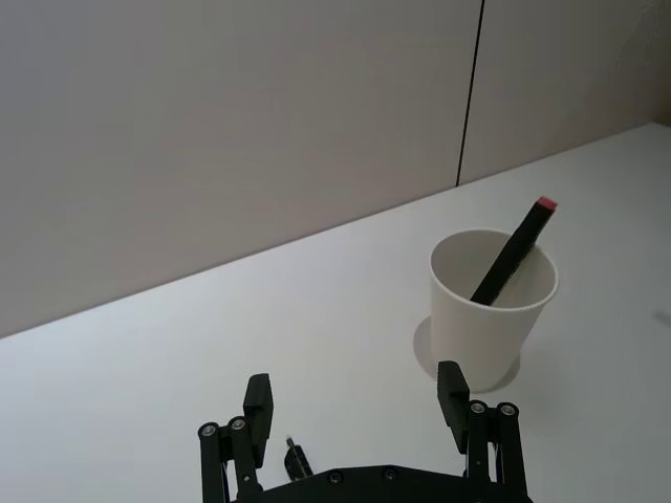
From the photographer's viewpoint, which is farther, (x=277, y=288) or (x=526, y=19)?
(x=526, y=19)

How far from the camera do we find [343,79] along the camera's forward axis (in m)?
0.413

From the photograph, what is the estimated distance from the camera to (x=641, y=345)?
1.199 ft

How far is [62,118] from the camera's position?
318 millimetres

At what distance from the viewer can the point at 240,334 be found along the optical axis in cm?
37.6

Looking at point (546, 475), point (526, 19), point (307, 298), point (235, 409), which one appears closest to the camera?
point (546, 475)

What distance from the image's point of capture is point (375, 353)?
0.356 meters

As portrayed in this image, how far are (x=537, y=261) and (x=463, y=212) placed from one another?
251 mm

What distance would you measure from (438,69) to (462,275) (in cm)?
26.1

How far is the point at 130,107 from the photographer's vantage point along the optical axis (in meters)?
0.337

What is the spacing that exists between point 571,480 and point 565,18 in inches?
20.48

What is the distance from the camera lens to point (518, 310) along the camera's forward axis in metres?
0.246

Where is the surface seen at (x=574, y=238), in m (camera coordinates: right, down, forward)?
(0.282, -0.008, 0.488)

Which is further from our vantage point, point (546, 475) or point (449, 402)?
point (546, 475)

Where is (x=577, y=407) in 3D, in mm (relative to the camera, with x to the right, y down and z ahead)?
(186, 126, 317)

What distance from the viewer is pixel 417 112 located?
479mm

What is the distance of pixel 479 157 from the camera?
56.8 centimetres

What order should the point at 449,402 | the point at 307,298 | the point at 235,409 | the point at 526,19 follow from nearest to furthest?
1. the point at 449,402
2. the point at 235,409
3. the point at 307,298
4. the point at 526,19

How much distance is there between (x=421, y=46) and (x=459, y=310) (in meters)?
0.307

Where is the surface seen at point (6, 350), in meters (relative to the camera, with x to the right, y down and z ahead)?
(-0.295, 0.094, 0.365)

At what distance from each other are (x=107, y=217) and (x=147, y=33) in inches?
6.38

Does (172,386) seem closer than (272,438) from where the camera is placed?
No

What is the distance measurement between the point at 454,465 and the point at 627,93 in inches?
26.48
